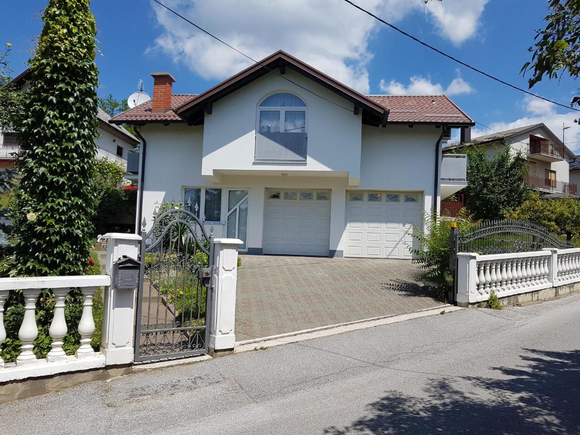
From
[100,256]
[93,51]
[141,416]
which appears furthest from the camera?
[100,256]

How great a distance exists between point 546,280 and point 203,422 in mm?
9490

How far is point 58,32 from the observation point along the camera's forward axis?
5621 mm

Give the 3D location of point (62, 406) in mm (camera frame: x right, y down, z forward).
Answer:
(-2121, 1757, 4051)

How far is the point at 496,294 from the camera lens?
8805 mm

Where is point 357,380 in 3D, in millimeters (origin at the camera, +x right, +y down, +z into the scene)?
(744, 1810, 4824)

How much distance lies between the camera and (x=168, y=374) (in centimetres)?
492

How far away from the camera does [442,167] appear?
51.8ft

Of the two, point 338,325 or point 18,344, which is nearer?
point 18,344

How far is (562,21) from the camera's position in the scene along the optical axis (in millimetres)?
3977

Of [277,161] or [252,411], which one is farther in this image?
[277,161]

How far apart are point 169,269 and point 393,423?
3078 millimetres

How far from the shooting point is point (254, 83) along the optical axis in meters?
14.9

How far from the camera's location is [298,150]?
47.9 ft

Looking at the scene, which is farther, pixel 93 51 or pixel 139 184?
pixel 139 184

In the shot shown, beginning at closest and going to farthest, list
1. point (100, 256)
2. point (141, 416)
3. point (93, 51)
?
point (141, 416), point (93, 51), point (100, 256)

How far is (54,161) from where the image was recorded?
548cm

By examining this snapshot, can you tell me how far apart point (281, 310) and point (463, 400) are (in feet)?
13.3

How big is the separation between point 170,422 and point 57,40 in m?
4.86

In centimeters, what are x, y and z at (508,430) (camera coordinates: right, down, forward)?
(183, 178, 363)

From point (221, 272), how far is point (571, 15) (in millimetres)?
4552

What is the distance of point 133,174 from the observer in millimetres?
16594

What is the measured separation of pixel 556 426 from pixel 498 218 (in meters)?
21.0
